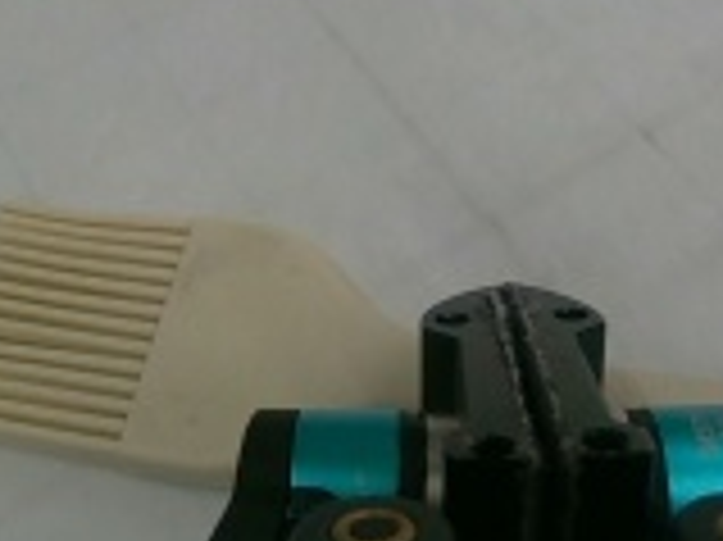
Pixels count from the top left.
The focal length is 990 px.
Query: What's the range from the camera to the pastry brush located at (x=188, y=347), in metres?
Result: Approximately 0.122 meters
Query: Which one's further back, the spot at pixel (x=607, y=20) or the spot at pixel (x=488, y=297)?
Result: The spot at pixel (x=607, y=20)
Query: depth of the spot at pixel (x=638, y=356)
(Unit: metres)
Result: Approximately 0.113 meters
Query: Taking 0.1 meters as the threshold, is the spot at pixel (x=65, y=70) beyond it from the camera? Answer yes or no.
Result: Yes
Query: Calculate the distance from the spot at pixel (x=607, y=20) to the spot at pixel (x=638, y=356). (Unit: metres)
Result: Approximately 0.052 meters
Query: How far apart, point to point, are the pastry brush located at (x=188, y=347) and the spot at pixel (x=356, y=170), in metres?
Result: Approximately 0.032 meters
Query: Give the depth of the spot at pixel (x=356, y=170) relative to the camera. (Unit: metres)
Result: Approximately 0.132 meters
